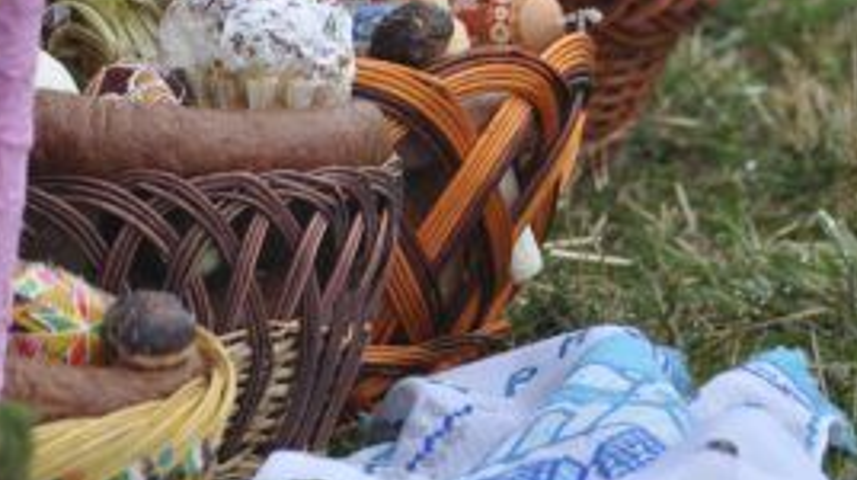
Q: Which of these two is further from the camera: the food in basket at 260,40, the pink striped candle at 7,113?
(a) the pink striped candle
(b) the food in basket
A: b
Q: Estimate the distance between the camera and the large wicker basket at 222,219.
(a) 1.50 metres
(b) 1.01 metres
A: a
